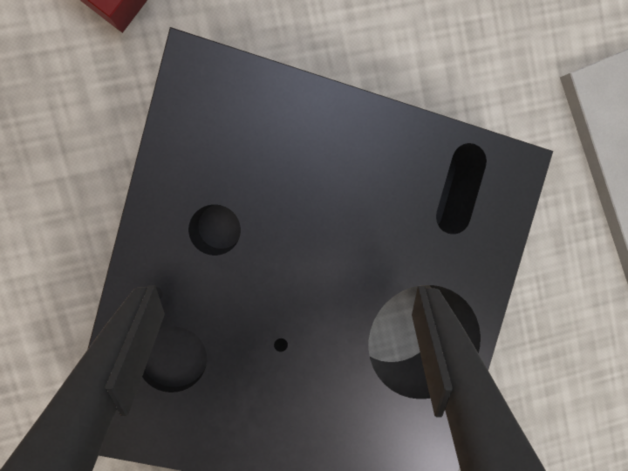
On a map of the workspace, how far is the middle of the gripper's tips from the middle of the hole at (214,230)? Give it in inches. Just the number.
1.4
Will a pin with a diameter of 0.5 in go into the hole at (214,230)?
yes
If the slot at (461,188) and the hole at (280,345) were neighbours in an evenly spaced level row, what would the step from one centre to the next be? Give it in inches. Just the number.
3.9
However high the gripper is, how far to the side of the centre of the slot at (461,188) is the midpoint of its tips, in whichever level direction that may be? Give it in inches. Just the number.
3.3
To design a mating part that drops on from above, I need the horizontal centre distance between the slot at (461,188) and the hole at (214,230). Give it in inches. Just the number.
4.0
